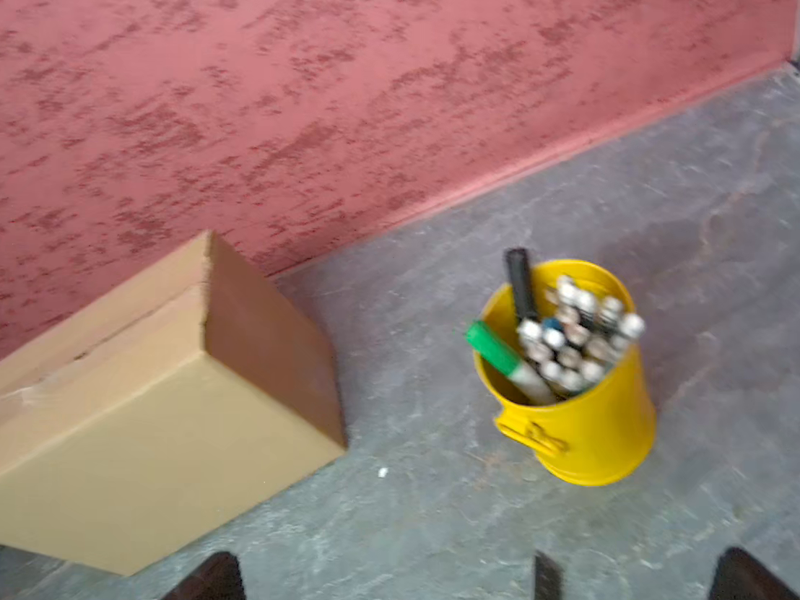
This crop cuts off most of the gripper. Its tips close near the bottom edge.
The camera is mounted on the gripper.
**Question:** how far is the box @ x=162, y=410 in front of gripper along the direction its pointing
Measure in metres. Just the number.
**Answer:** 0.20

**Question:** Determine if the green marker @ x=489, y=346 is positioned left of the end effector. (Y/N)
**Answer:** N.

**Question:** What is the forward (approach-axis) distance from the jaw tips to the green marker @ x=489, y=346, in metres? Just the number.
**Answer:** 0.18

**Question:** hmm, the box @ x=162, y=410... left of my hand or right?
**Answer:** left

